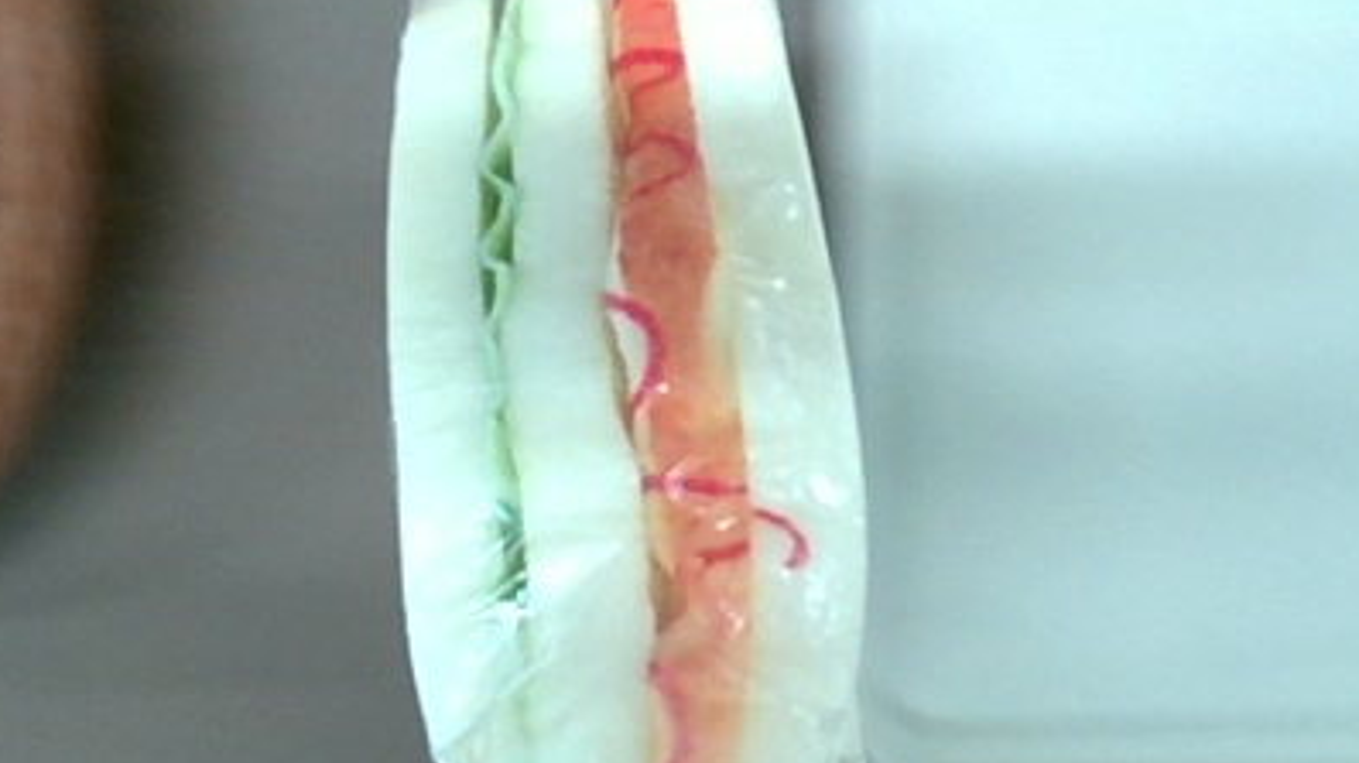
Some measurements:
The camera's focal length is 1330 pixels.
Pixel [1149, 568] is 0.000 meters above the table.
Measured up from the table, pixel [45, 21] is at 0.052 meters.
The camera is 0.298 meters above the table.
